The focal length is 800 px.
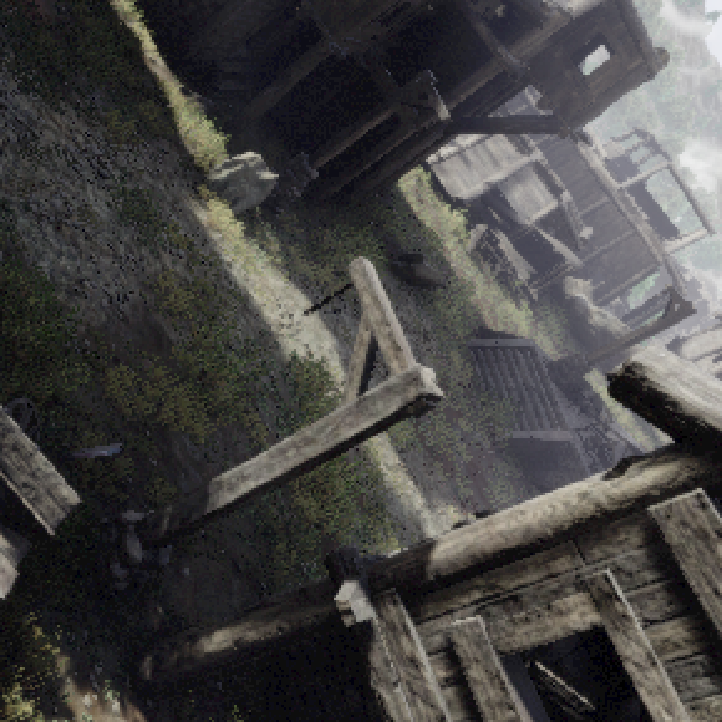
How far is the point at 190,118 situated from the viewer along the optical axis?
56.5ft

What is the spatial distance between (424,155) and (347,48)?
710cm

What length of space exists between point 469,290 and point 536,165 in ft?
50.7

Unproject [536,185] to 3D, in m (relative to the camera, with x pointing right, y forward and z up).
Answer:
(8.31, 39.26, 8.71)

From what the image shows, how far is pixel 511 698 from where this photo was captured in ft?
23.6

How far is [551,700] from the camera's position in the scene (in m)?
9.50

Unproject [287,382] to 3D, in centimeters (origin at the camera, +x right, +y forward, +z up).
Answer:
(-144, 1546, -29)

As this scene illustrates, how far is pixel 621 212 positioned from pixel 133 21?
3838cm

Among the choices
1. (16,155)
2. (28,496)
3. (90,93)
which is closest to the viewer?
(28,496)

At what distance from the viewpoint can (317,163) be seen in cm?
1891

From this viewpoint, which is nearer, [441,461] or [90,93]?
[90,93]

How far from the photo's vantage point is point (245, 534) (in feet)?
39.5

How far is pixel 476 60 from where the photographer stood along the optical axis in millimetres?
21865

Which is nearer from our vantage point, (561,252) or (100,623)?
(100,623)

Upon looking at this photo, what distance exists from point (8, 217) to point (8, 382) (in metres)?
3.08

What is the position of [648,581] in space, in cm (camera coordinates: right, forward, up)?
(204, 680, -150)

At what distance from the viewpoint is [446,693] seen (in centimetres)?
751

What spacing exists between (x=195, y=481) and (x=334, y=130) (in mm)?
14805

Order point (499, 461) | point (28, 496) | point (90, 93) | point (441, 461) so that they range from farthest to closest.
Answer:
point (499, 461) > point (441, 461) > point (90, 93) > point (28, 496)

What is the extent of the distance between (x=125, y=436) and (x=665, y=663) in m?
6.47

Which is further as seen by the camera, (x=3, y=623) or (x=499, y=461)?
(x=499, y=461)

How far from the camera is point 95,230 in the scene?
40.1ft

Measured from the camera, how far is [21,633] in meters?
7.63
